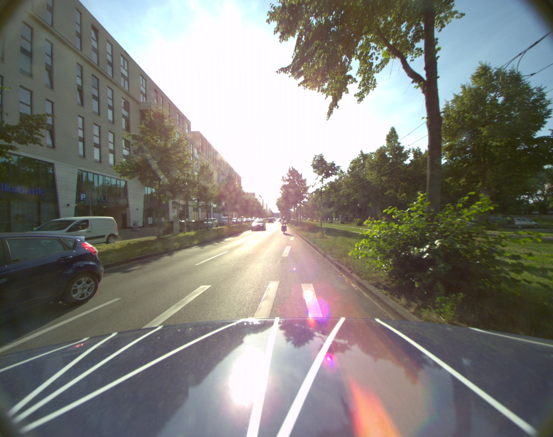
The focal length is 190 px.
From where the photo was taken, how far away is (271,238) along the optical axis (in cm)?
1618

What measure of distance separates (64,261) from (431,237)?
699cm

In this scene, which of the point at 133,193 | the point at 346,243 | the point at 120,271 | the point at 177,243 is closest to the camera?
the point at 120,271

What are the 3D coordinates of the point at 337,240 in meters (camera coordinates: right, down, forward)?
(3.95, 1.32, 12.78)

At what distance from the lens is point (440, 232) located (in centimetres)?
370

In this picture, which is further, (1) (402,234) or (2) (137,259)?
(2) (137,259)

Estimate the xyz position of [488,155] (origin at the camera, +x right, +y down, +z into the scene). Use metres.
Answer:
(15.47, -4.74, 14.26)

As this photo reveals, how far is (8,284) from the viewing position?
9.32 feet

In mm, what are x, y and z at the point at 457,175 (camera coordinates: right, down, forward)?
(14144, -3561, 15290)

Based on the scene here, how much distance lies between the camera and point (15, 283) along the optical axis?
2.93 m

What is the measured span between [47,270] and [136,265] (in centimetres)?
498

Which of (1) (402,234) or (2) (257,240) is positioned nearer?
(1) (402,234)

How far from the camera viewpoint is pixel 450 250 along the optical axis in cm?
345

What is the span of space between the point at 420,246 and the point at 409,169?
2143cm

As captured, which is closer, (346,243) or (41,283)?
(41,283)

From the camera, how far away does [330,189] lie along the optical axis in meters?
13.3

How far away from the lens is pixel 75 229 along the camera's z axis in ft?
32.7

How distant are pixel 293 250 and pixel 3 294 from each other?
878 centimetres

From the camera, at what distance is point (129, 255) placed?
8.73 meters

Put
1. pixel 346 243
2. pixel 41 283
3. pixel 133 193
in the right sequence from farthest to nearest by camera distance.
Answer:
pixel 133 193, pixel 346 243, pixel 41 283

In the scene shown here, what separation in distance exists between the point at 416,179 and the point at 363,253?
61.9 feet

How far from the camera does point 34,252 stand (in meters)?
4.10

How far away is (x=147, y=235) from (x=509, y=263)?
2525cm
